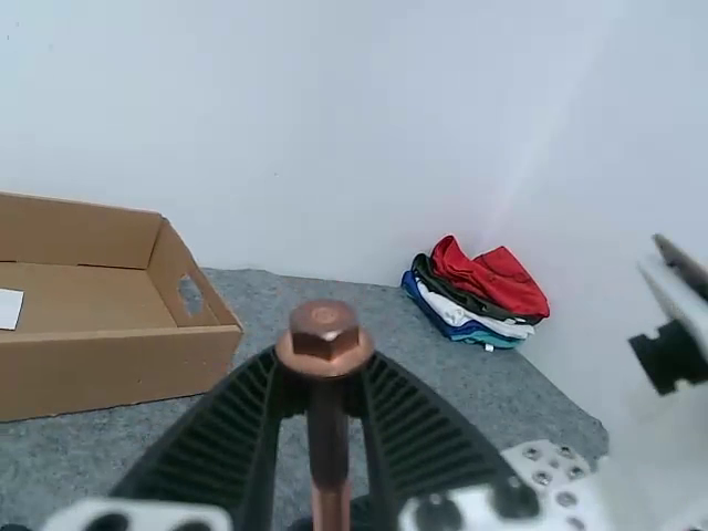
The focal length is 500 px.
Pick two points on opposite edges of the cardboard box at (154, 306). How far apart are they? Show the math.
Real size ≈ 15.9 cm
Edges: (22, 306), (227, 306)
Apparent size = 227 - 22 = 205 px
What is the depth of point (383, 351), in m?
0.60
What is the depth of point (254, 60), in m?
0.49
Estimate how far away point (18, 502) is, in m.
0.27
